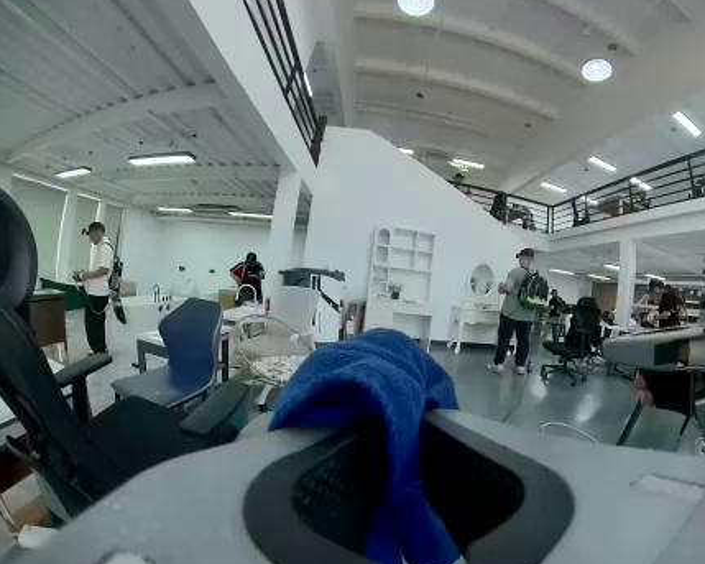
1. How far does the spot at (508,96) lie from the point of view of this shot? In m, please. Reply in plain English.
The spot at (508,96) appears at a camera distance of 4.42m.
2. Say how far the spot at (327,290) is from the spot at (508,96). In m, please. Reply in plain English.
The distance from the spot at (327,290) to the spot at (508,96) is 6.25m.
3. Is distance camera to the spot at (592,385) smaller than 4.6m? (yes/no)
Yes.
